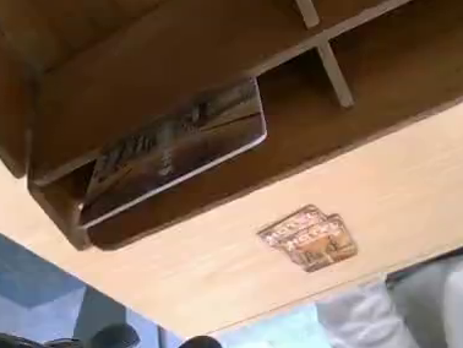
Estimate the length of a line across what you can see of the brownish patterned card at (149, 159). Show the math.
Actual size ≈ 5.6 cm
Opposite edges: (85, 192), (262, 104)
Size in pixels = sqrt((262 - 85)^2 + (192 - 104)^2) = 198 px
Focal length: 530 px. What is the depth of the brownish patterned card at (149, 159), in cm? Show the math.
Distance = focal length * actual size / size in pixels = 530 * 5.6 / 198 = 15.0 cm
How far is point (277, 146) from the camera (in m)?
0.169
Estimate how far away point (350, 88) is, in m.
0.167
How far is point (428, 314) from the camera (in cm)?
86.9
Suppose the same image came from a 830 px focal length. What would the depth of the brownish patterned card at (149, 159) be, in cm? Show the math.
Distance = focal length * actual size / size in pixels = 830 * 5.6 / 198 = 23.5 cm
